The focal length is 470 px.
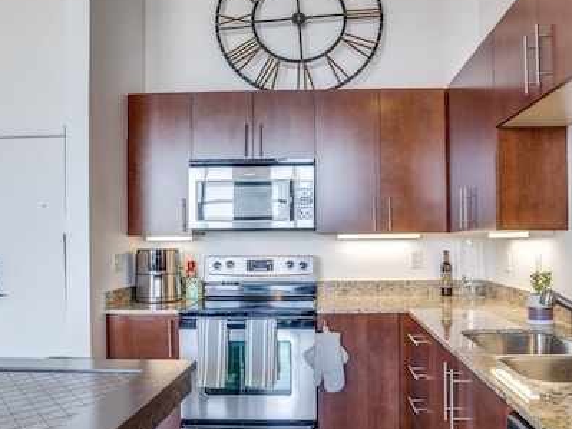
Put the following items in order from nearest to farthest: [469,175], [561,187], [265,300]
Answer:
[561,187], [469,175], [265,300]

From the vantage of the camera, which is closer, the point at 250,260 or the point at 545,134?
the point at 545,134

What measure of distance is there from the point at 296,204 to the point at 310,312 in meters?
0.68

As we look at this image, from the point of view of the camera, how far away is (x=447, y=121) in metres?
2.85

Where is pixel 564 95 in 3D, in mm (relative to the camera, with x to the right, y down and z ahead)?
(944, -402, 1580)

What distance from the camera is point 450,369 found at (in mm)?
1690

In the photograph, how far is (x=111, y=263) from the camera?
281 cm

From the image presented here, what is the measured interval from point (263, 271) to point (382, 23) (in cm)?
187

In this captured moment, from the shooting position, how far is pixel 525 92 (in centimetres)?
171

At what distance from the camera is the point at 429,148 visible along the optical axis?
287cm

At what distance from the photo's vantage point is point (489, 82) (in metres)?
2.13

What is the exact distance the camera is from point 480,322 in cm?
211

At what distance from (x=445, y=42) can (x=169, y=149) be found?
1.98 metres

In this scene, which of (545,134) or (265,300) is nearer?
(545,134)

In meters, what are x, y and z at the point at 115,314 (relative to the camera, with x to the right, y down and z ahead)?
(-0.95, 0.56, 2.68)

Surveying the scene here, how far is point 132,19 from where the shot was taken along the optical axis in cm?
320

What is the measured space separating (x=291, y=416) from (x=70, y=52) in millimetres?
2262

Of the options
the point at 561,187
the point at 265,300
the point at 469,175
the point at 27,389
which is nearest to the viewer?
the point at 27,389

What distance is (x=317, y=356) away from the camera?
2.48 metres

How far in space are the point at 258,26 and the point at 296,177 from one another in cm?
119

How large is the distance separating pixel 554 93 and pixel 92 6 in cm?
232

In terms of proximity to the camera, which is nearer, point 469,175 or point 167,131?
point 469,175

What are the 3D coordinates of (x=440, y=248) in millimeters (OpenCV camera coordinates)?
(1065, 238, 3190)
